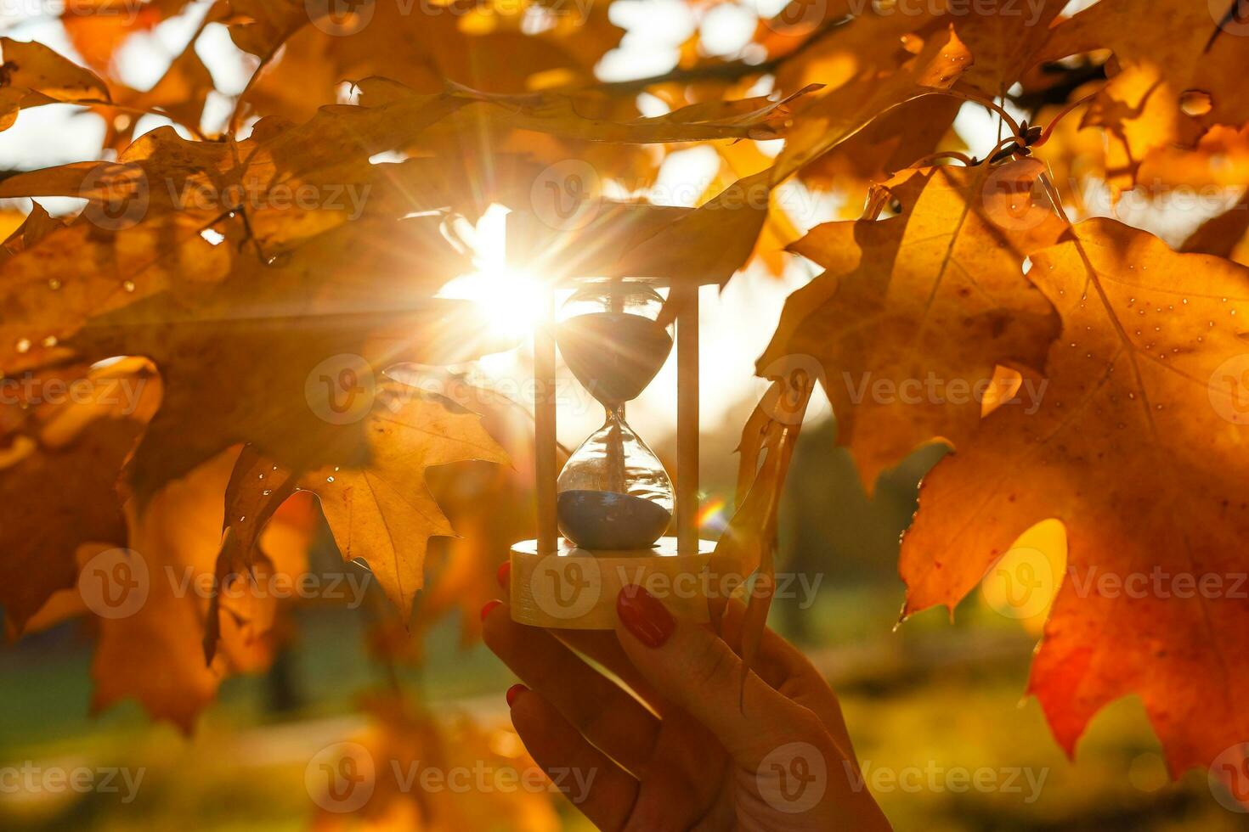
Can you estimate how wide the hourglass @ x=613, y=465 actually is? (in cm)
4.7 cm
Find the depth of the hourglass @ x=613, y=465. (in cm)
38.8 cm
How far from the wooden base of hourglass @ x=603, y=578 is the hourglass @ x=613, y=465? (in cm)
5.4 cm
